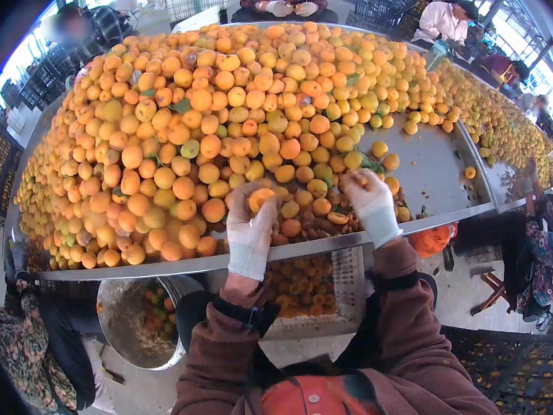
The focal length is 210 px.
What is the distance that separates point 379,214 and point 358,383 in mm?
254

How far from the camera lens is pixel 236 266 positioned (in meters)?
0.283

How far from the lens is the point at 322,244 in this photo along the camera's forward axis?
409mm

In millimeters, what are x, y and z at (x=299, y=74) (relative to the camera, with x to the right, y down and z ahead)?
(49, -321, 437)

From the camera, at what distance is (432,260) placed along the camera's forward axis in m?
0.810

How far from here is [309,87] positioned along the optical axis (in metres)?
0.436

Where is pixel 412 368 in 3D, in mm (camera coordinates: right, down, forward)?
(201, 241, 201)

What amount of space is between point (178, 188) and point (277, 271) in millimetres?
526

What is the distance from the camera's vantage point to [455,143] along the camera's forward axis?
1.876ft

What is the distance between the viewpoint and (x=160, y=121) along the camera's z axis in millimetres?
355

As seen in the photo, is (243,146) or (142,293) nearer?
(243,146)

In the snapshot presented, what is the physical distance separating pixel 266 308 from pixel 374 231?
0.216 meters

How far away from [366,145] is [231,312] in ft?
1.882

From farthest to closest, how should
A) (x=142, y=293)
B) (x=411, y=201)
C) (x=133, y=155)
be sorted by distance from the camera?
(x=142, y=293) → (x=411, y=201) → (x=133, y=155)

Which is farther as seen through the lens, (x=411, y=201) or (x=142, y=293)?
(x=142, y=293)

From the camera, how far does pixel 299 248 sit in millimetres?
417

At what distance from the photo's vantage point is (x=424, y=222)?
42.5 cm

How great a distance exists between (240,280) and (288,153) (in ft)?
0.947

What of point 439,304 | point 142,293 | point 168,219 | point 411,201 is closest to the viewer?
point 168,219

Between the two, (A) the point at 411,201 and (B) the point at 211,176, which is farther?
(A) the point at 411,201

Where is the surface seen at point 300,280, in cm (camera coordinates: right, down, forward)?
(8.7, 27.2, 75.8)

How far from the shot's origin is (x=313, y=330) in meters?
0.533

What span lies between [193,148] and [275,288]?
1.945 feet
